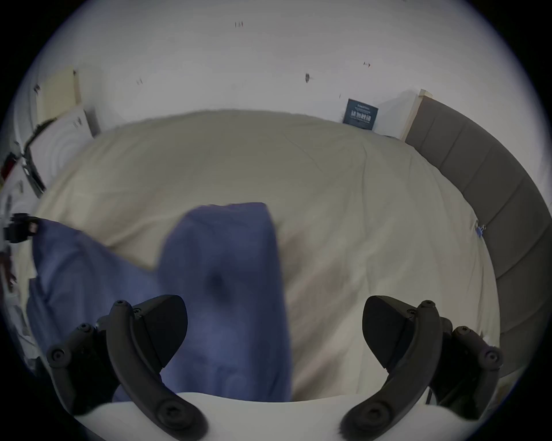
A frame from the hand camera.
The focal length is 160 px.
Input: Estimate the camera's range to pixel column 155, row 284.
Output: Around 15 cm.
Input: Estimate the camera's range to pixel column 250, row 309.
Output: Around 15 cm.
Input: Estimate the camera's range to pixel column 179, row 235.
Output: Around 19 cm.
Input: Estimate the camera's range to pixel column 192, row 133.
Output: Around 42 cm.
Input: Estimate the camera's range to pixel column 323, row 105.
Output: Around 66 cm.
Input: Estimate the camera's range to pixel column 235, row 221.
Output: Around 21 cm.
